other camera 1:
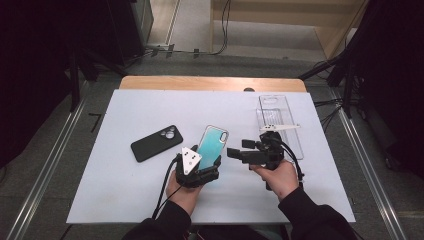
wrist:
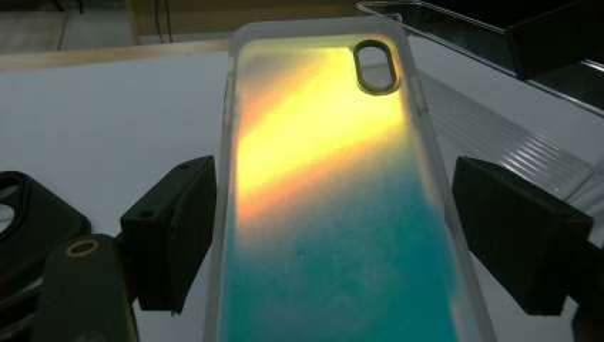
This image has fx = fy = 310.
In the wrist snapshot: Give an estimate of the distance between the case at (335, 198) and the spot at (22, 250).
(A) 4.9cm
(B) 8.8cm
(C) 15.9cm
C
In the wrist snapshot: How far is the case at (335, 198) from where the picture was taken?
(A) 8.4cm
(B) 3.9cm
A
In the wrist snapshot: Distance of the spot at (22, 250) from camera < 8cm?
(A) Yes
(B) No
B
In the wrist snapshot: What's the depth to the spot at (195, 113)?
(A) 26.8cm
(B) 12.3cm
A
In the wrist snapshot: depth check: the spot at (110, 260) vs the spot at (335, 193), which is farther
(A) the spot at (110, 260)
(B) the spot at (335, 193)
B
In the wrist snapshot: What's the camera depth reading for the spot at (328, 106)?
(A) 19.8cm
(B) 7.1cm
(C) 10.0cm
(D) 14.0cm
C
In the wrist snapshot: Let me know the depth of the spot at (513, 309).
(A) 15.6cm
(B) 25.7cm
A
